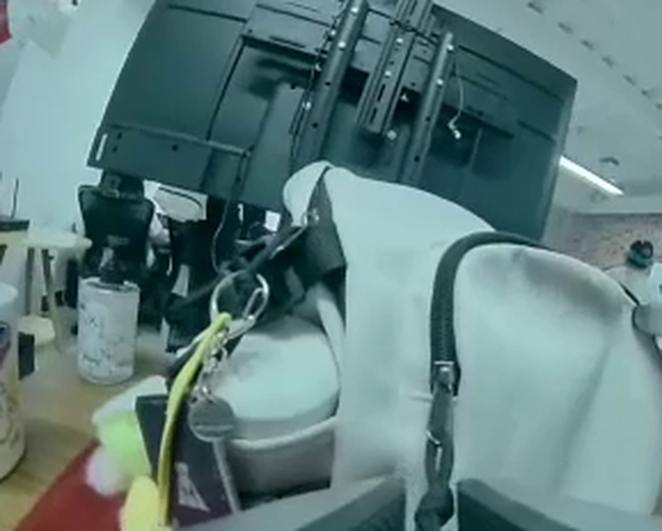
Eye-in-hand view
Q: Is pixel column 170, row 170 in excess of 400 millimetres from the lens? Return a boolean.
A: true
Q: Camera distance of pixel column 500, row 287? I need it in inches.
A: It's 6.6 inches away.
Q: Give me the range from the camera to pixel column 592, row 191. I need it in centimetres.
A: The camera is 395.0 centimetres from pixel column 592, row 191.
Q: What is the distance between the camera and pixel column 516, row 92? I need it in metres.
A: Estimated at 0.856 metres.
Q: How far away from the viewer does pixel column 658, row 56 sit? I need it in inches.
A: Close to 66.9 inches.
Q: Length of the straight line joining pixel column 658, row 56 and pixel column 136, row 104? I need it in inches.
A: Roughly 127.8 inches in a straight line.
